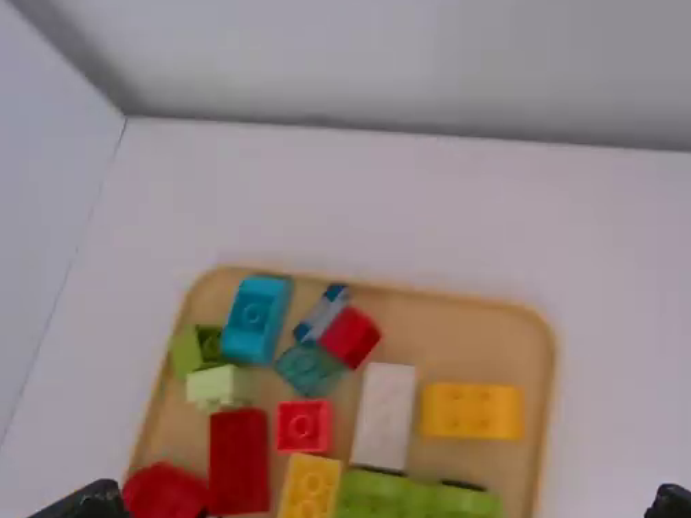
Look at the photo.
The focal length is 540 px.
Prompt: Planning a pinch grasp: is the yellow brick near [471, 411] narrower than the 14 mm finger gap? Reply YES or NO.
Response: NO

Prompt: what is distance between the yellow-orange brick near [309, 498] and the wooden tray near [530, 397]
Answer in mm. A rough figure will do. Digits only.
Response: 148

